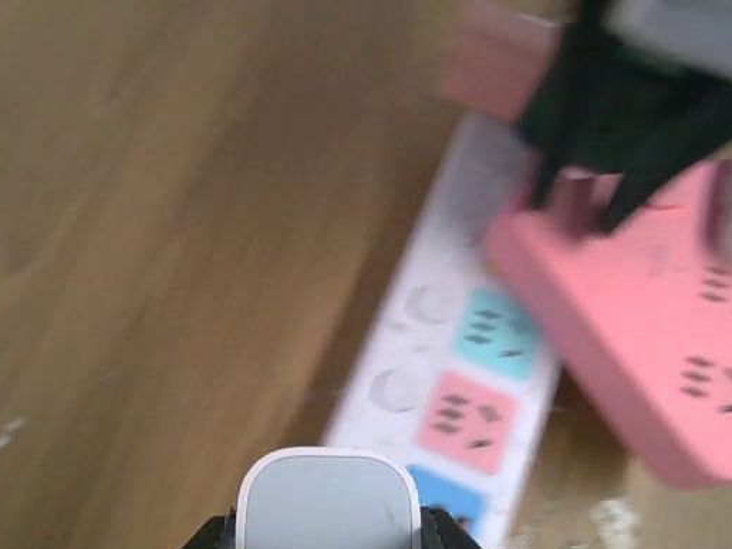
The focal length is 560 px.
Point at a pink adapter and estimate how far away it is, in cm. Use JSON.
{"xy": [665, 334], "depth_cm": 20.9}
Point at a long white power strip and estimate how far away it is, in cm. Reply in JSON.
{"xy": [448, 394], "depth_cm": 22.8}
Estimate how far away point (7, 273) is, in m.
0.269
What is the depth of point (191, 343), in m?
0.262
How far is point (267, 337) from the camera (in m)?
0.265
